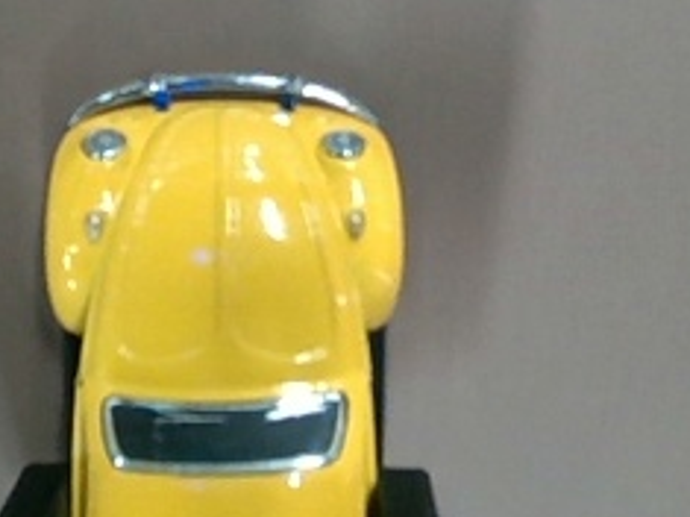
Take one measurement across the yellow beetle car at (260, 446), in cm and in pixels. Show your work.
True span ≈ 3.6 cm
Edge pixels: (74, 446), (377, 446)
Span in pixels = 377 − 74 = 303 px
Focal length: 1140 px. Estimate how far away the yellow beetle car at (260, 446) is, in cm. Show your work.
Depth = focal length × true span ÷ span in pixels = 1140 × 3.6 ÷ 303 = 13.5 cm
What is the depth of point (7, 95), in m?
0.16
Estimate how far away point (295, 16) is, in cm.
15.9
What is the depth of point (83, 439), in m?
0.14
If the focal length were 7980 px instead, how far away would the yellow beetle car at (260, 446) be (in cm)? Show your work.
Depth = focal length × true span ÷ span in pixels = 7980 × 3.6 ÷ 303 = 94.8 cm
